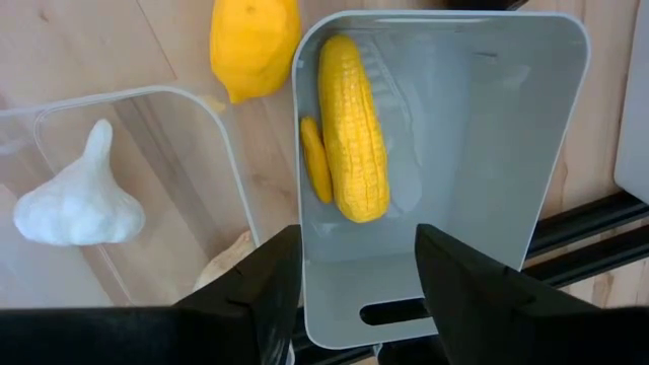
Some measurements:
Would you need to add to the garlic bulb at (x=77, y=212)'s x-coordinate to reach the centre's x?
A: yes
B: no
A
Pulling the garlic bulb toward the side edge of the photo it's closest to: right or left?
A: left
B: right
A
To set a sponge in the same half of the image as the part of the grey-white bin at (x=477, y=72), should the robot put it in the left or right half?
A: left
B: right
B
